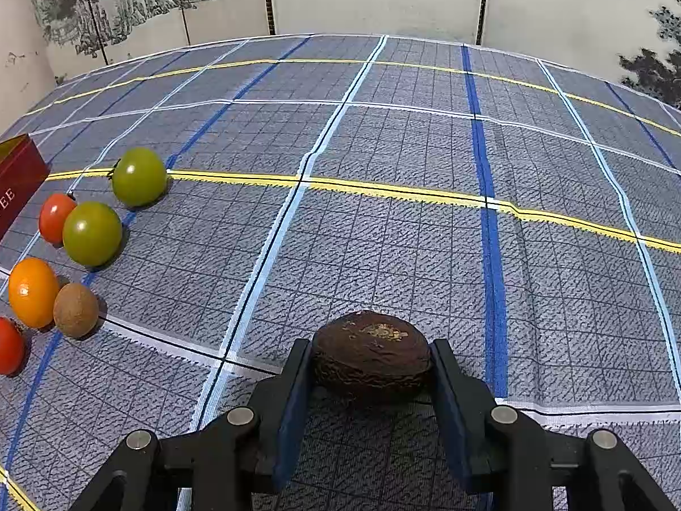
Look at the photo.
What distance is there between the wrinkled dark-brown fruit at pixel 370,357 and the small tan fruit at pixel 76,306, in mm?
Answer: Around 138 mm.
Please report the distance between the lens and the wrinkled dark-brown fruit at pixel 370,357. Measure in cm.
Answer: About 10.2 cm from the camera.
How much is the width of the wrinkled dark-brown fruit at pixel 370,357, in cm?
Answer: 3.7 cm or so.
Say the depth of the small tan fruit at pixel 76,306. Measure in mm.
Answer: It's about 119 mm away.
